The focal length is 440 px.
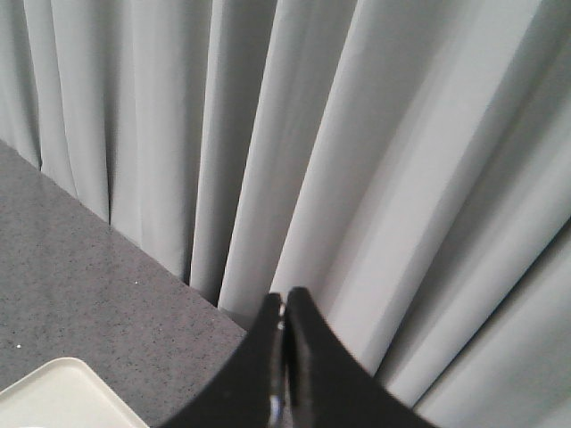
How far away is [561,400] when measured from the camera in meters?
0.493

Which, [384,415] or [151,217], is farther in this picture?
[151,217]

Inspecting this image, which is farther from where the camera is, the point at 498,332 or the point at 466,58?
the point at 498,332

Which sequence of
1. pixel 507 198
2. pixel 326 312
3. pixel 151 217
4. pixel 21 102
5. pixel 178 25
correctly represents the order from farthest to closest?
pixel 21 102
pixel 151 217
pixel 326 312
pixel 178 25
pixel 507 198

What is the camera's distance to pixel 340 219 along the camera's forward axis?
1.812ft

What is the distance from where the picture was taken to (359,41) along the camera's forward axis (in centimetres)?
41.5

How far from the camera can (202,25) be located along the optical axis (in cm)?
57.1

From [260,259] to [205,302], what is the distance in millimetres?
133

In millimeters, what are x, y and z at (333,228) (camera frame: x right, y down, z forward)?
(64, 32, 560)

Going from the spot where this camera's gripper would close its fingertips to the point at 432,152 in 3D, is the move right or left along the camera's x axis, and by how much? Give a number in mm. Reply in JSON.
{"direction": "right", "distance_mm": 145}

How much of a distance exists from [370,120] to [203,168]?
252 millimetres

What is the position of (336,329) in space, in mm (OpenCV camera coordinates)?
(75, 174, 610)

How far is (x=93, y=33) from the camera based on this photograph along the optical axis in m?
0.652

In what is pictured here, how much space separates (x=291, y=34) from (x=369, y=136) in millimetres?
139

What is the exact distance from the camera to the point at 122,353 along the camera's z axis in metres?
0.619

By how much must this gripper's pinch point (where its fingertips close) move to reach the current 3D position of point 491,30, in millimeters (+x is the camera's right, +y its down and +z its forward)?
(172, -177, 255)

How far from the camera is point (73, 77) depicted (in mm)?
696

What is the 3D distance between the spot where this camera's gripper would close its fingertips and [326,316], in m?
0.536

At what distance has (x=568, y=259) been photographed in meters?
0.398

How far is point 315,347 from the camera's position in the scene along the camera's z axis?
0.273 feet

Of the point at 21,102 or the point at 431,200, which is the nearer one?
the point at 431,200

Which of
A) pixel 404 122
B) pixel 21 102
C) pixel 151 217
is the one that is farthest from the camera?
pixel 21 102

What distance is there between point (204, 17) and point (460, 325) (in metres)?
0.480

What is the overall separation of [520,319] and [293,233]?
0.869 feet

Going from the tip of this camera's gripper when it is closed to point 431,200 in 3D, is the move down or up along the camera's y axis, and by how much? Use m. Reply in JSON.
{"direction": "up", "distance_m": 0.035}

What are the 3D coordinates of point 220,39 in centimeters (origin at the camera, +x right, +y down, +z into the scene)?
(-7.2, -19.2, 51.6)

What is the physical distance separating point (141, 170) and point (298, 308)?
0.651m
